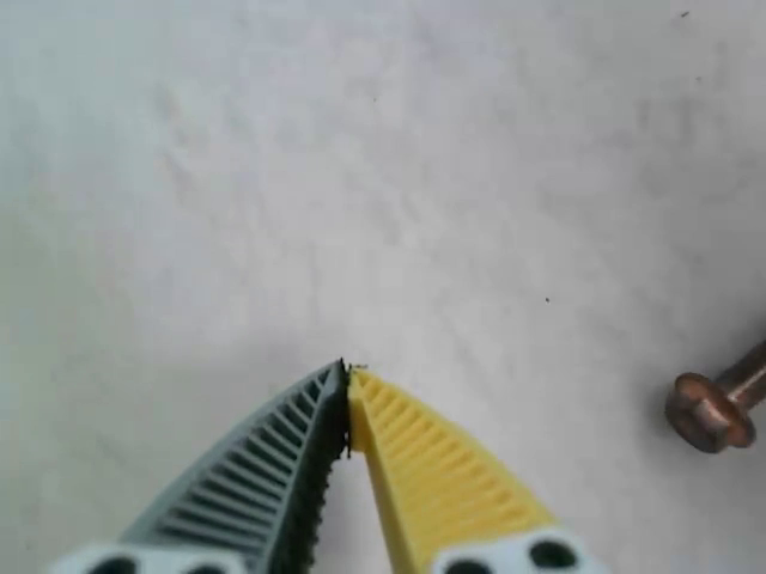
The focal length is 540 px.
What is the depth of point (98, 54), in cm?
17.6
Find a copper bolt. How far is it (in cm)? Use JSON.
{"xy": [706, 409], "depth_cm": 12.7}
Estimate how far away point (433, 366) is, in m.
0.15
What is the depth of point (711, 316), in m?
0.14
